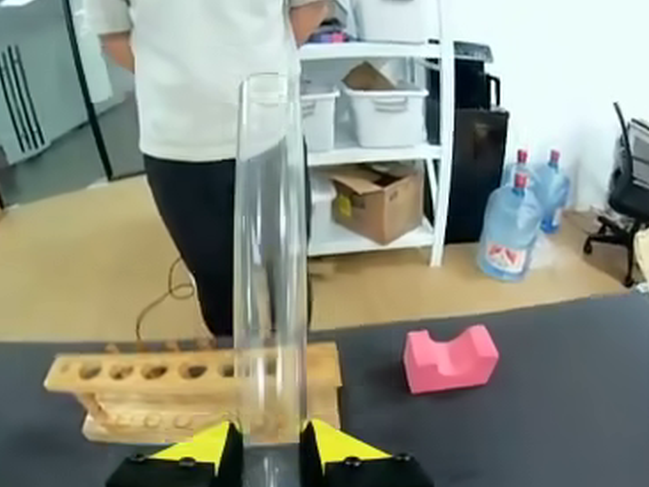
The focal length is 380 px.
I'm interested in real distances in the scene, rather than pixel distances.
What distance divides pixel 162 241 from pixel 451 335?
6.797ft

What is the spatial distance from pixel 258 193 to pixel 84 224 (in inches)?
115.85

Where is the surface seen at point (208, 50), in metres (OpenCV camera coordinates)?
(-0.193, -0.350, 0.581)

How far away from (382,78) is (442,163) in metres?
0.43

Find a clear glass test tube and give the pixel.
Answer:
[266,268]

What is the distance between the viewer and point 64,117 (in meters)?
2.80

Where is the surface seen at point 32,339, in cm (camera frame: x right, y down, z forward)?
(-146.0, 44.5, 142.1)

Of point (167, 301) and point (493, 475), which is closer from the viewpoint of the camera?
point (493, 475)

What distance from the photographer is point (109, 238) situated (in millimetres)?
2217

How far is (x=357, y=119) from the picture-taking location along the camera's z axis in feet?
4.52

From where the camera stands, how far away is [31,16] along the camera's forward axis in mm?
2161

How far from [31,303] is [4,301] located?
0.942 feet

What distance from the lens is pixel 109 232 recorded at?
89.99 inches

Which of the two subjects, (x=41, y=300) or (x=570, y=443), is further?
(x=41, y=300)

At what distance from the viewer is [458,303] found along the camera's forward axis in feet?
4.94

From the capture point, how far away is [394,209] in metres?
1.57

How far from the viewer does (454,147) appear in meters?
1.60

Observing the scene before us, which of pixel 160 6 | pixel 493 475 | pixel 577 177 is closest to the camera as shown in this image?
pixel 493 475
